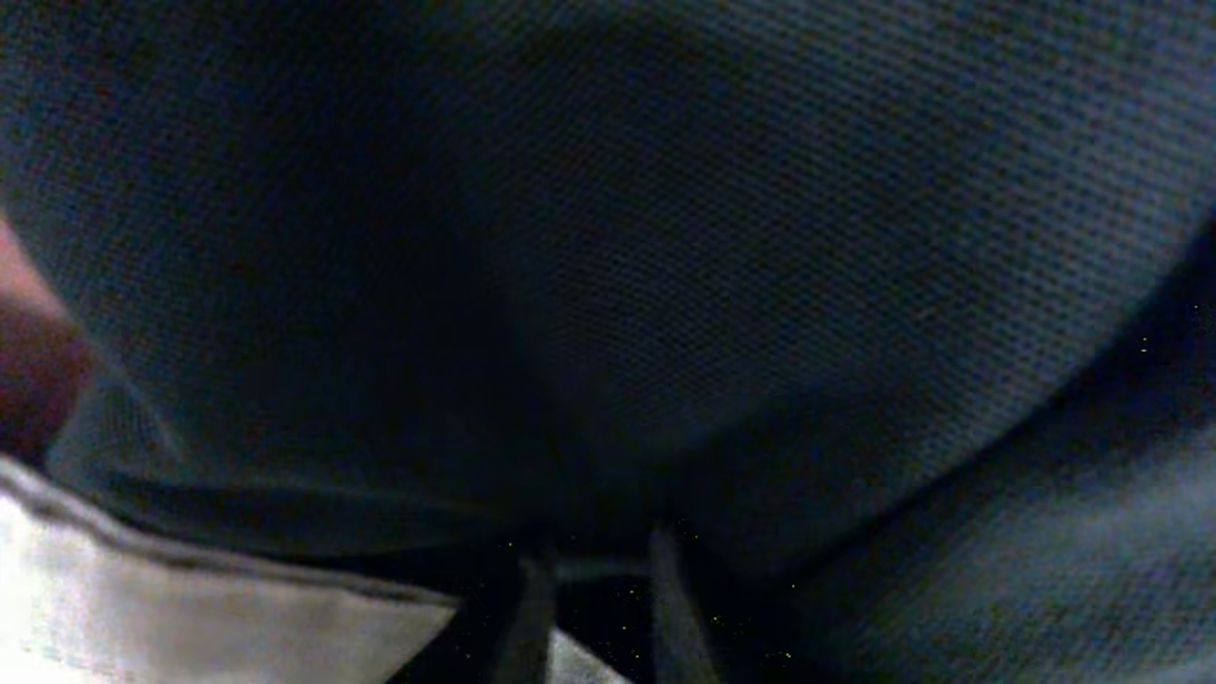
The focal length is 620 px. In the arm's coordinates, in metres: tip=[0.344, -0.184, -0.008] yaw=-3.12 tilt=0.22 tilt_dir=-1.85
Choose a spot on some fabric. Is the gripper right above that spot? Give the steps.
Fabric: pixel (589, 274)
Where the gripper would land: (600, 558)
Error right in the image ~ -0.002 m
Error up in the image ~ 0.046 m
Image right, in the arm's axes = (cos(yaw), sin(yaw)) = (cos(-3.12), sin(-3.12)) = (-1.000, -0.022)
Image up, in the arm's axes = (-sin(yaw), cos(yaw)) = (0.022, -1.000)
Move = error right * image right + error up * image up = -0.002 * (-1.000, -0.022) + 0.046 * (0.022, -1.000) = (0.003, -0.046) m
New position = tip + move = (0.344, -0.184) + (0.003, -0.046) = (0.347, -0.230) m
Length of the move = sqrt(0.003**2 + (-0.046)**2) = 0.046 m
Lined up (within 0.02 m)? 0.046 >= 0.02, so no
